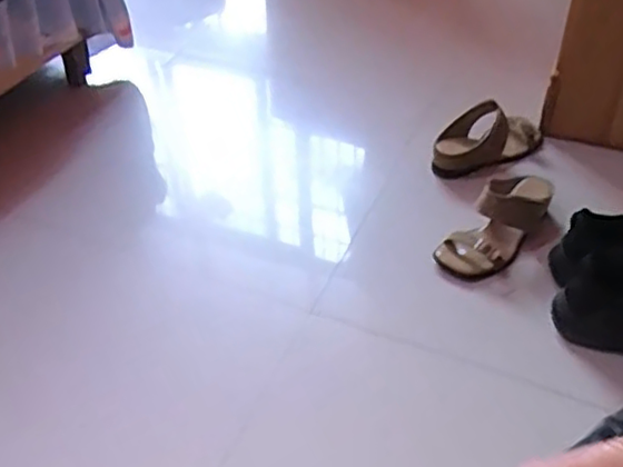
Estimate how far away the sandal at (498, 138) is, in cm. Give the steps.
Edges: (431, 168), (542, 135)
Actual span ≈ 20.5 cm
Apparent span = √((542 − 431)² + (168 − 135)²) = 116 px
Focal length ≈ 720 px
Distance from the camera = focal length × actual span ÷ apparent span = 720 × 20.5 ÷ 116 = 127.2 cm
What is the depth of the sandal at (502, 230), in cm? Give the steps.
Edges: (537, 176), (456, 277)
Actual span ≈ 20.0 cm
Apparent span = √((537 − 456)² + (277 − 176)²) = 129 px
Distance from the camera = focal length × actual span ÷ apparent span = 720 × 20.0 ÷ 129 = 111.6 cm
